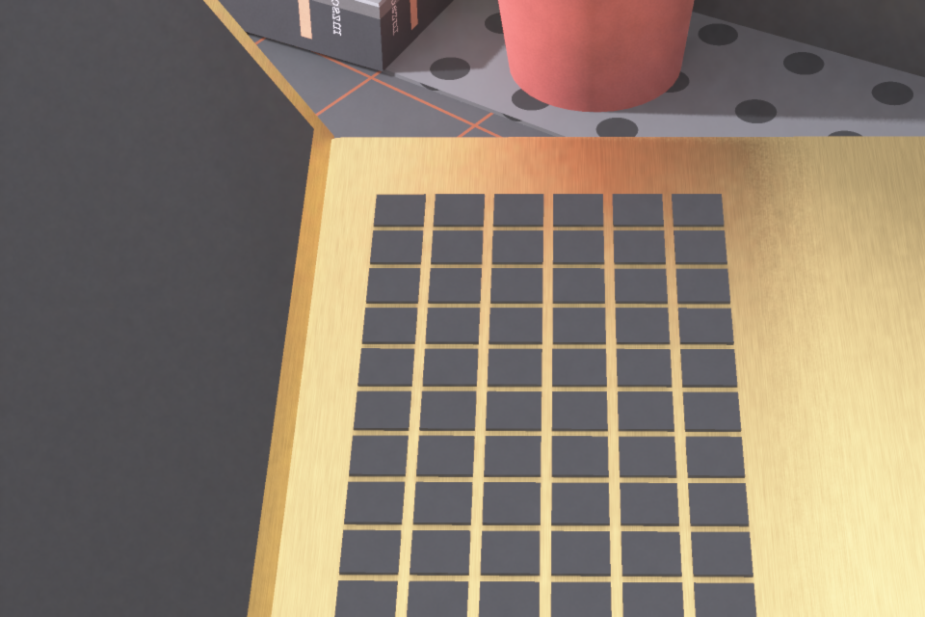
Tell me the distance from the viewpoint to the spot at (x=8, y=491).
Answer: The depth is 0.554 metres.
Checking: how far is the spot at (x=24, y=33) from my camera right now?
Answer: Close to 0.651 metres.
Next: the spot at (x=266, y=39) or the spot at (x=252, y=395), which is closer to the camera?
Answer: Going with the spot at (x=252, y=395).
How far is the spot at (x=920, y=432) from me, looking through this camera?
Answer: 0.680 metres.
